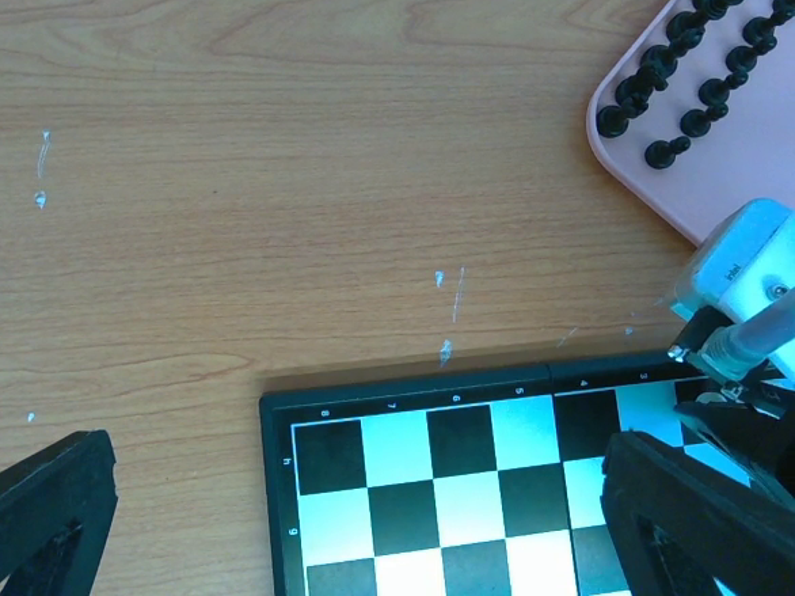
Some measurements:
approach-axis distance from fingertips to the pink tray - 21 centimetres
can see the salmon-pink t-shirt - NO
